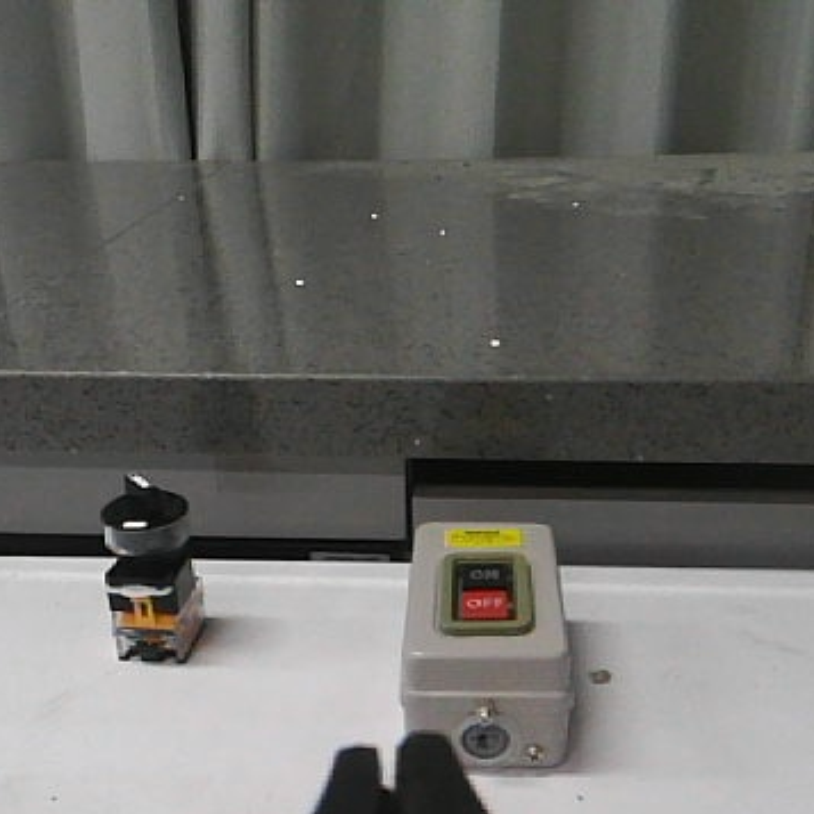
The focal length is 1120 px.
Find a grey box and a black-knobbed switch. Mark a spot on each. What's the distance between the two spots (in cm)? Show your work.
Grey box: pixel (486, 644), depth: about 38.1 cm
Black-knobbed switch: pixel (151, 582), depth: about 44.6 cm
Gap in the image plane: about 12.8 cm
Depth gap = 44.6 - 38.1 = 6.5 cm
Total distance = sqrt(gap in the image plane^2 + depth gap^2) = sqrt(12.8^2 + 6.5^2) = 14.4 cm
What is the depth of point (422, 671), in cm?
37.9
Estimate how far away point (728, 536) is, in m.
0.52
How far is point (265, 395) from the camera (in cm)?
49.8
